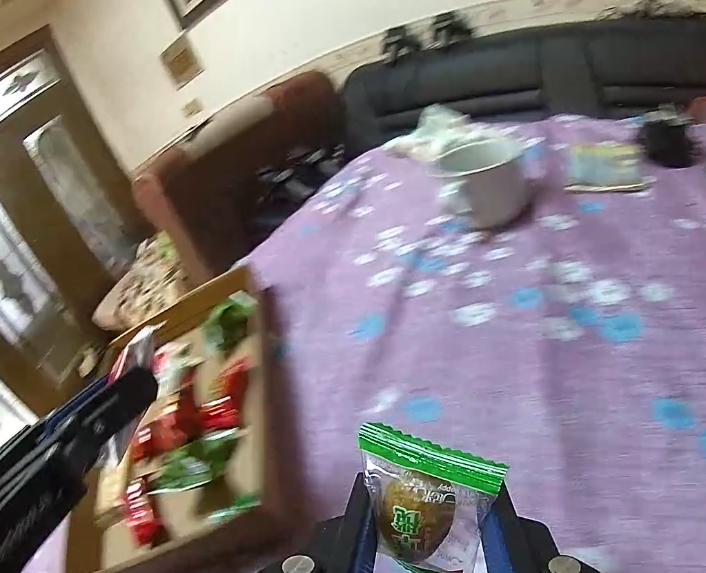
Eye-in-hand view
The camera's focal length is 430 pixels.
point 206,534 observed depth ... 20cm.
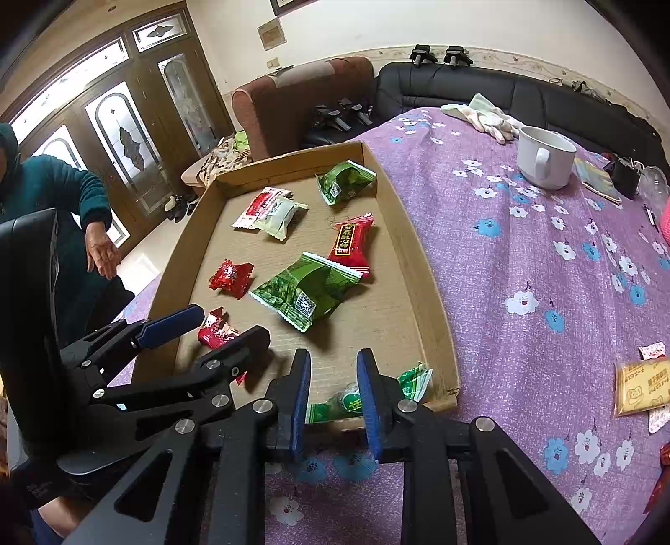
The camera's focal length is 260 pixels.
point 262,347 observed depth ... 15cm.
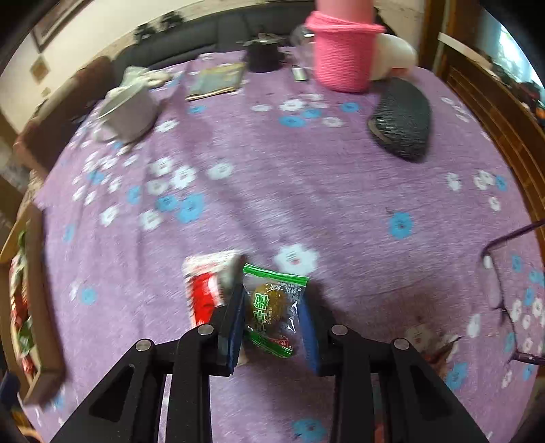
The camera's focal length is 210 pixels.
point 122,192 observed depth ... 18cm.
